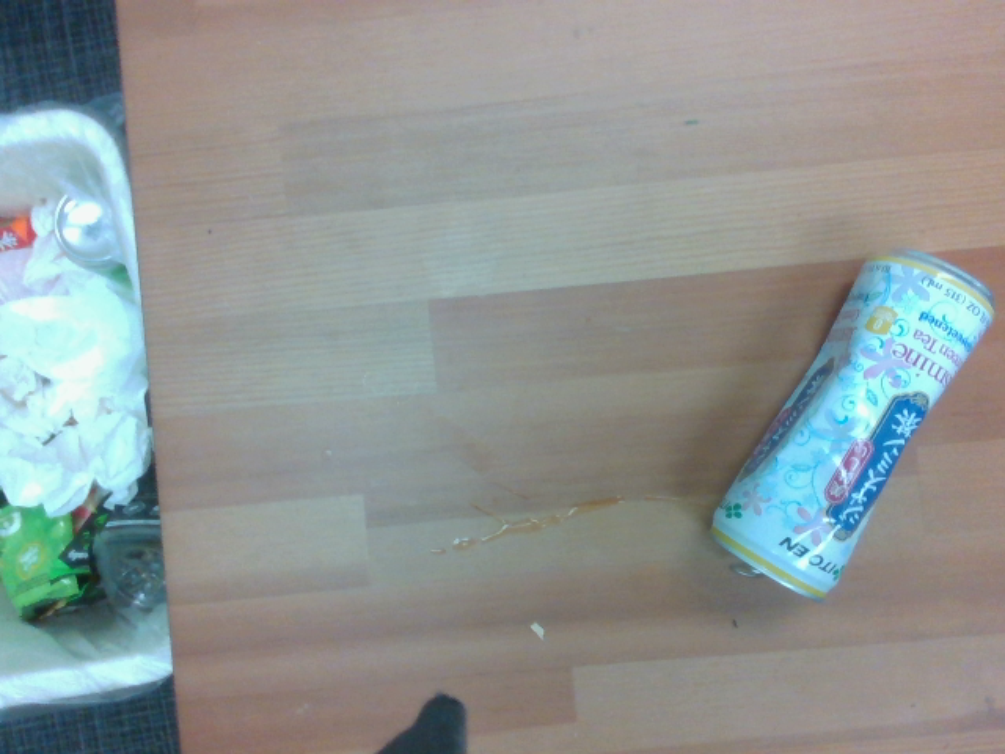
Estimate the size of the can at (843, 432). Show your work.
Actual span: about 13.9 cm
Endpoints: (761, 572), (944, 262)
Apparent span = sqrt((944 - 761)^2 + (572 - 262)^2) = 360 px
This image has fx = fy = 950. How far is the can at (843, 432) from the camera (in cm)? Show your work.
Distance from the camera = focal length * actual span / apparent span = 950 * 13.9 / 360 = 36.7 cm
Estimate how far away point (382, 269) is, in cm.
43.1
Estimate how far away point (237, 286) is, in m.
0.433
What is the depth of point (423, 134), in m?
0.433
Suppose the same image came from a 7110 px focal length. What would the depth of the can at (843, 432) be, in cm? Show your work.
Distance from the camera = focal length * actual span / apparent span = 7110 * 13.9 / 360 = 274.5 cm
